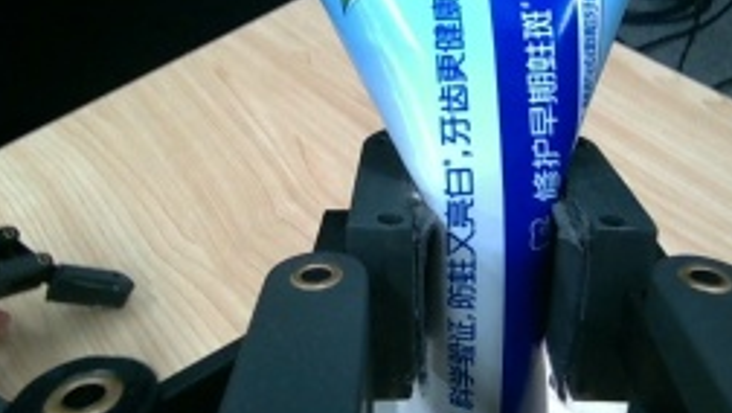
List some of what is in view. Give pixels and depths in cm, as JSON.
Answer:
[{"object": "tube", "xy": [492, 100], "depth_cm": 7.9}]

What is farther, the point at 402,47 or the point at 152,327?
the point at 152,327

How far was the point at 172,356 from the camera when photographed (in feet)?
1.133

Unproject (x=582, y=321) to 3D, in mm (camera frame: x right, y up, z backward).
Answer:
(27, -14, -78)

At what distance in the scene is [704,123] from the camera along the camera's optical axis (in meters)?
0.388

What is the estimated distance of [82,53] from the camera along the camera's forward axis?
27.97 inches

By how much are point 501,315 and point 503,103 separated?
3.0 centimetres

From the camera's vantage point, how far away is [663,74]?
0.422 metres

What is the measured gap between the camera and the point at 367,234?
7.8cm

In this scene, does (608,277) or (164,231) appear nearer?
(608,277)

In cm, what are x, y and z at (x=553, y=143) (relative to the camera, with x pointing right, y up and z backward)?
(2.5, 0.8, -8.1)

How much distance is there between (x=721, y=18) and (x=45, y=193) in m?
1.519

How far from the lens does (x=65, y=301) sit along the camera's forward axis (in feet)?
1.157

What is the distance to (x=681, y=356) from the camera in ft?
0.203

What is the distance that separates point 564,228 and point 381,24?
0.035 meters

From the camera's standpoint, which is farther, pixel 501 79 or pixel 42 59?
pixel 42 59

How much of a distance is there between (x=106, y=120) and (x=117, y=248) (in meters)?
0.124

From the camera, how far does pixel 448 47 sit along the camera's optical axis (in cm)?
7.9
